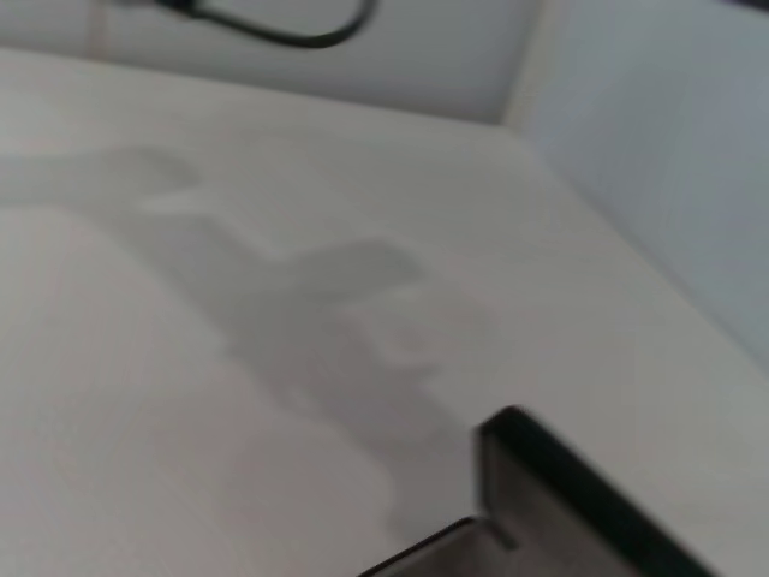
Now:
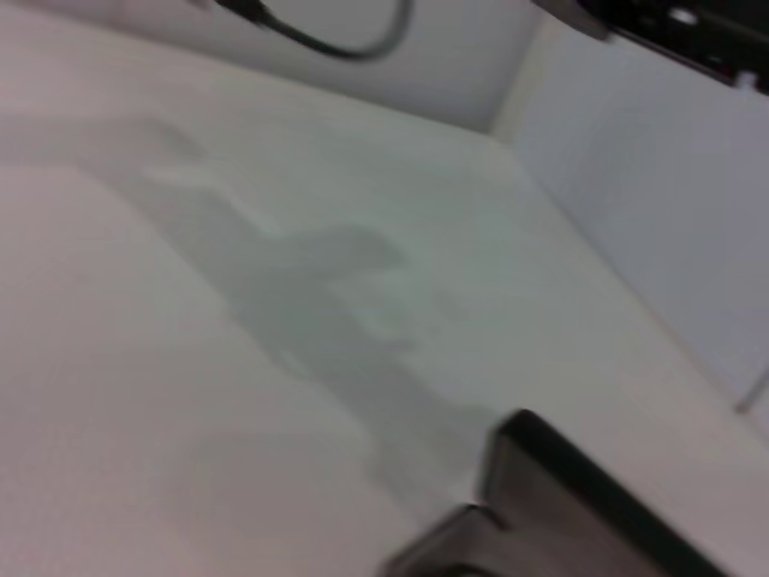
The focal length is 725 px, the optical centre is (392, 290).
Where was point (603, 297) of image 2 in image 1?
[630, 297]
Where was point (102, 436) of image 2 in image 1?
[53, 531]
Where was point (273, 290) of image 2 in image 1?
[256, 330]
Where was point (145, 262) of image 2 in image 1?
[108, 314]
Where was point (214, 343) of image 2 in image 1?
[188, 400]
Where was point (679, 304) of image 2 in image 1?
[715, 298]
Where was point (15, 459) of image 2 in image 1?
out of view
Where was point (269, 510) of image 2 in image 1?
out of view
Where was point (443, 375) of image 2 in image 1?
[456, 408]
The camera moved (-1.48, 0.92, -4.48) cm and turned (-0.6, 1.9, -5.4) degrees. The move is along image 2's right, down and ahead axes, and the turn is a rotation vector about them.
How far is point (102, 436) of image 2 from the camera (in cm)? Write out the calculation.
Match in image 1: (53, 531)
Lens distortion: small
Without the rotation = (53, 531) rotated by (0.6, -1.9, 5.4) degrees = (3, 492)
Shift in x = 3 - 102 = -99 px
Pixels from centre = 3 - 392 = -389 px
Depth = (focal length * move right - pixels from centre * move ahead) / shift = (725 * (-1.48) - (-389) * (-4.48)) / (-99) = (-1073 - 1742.72) / (-99) = -2815.72 / (-99) = 28.4 cm
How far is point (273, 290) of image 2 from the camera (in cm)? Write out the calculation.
Match in image 1: (256, 330)
Lens distortion: small
Without the rotation = (256, 330) rotated by (0.6, -1.9, 5.4) degrees = (228, 308)
Shift in x = 228 - 273 = -45 px
Pixels from centre = 228 - 392 = -164 px
Depth = (focal length * move right - pixels from centre * move ahead) / shift = (725 * (-1.48) - (-164) * (-4.48)) / (-45) = (-1073 - 734.72) / (-45) = -1807.72 / (-45) = 40.2 cm
